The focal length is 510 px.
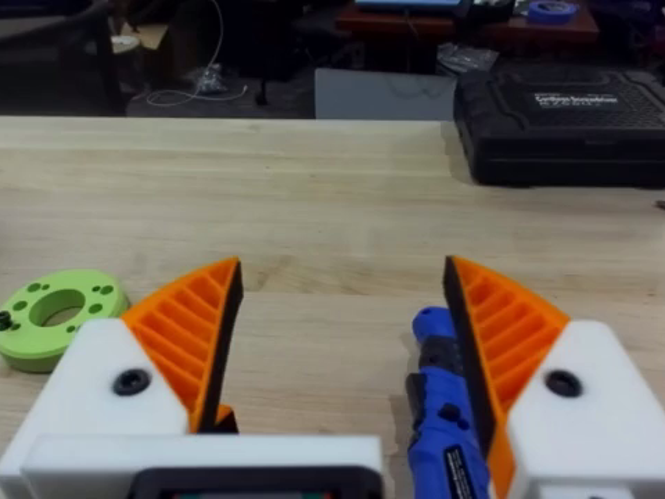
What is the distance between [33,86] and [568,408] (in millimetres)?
1296

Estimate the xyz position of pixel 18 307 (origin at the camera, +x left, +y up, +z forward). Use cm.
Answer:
(23.3, -4.3, 37.7)

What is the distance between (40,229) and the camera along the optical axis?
47.8cm

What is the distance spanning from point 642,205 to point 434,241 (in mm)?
214

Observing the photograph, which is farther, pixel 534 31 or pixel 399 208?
pixel 534 31

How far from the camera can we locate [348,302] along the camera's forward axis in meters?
0.397

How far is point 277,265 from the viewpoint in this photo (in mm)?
433

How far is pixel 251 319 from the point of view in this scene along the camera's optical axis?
38.6cm

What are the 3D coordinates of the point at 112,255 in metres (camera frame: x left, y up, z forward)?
(0.193, -0.005, 0.447)

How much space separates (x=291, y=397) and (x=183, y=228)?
0.216m

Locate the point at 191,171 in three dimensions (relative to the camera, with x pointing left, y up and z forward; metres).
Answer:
(0.155, 0.086, 0.556)

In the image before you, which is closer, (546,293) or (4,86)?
(546,293)

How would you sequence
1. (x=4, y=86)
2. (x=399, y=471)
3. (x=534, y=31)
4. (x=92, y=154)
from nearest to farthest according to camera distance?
1. (x=399, y=471)
2. (x=92, y=154)
3. (x=4, y=86)
4. (x=534, y=31)

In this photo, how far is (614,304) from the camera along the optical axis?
0.390 meters

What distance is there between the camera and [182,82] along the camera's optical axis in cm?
336.0

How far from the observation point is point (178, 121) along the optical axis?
2.139ft

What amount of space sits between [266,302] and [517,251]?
22.0 centimetres

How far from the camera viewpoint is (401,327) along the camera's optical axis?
0.377 metres

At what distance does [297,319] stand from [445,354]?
121 mm

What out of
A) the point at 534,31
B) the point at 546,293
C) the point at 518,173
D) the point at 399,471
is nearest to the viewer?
the point at 399,471

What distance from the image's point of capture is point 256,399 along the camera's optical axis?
0.332 meters

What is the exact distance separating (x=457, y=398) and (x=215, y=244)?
0.260 metres

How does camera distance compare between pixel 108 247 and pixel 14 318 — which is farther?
pixel 108 247
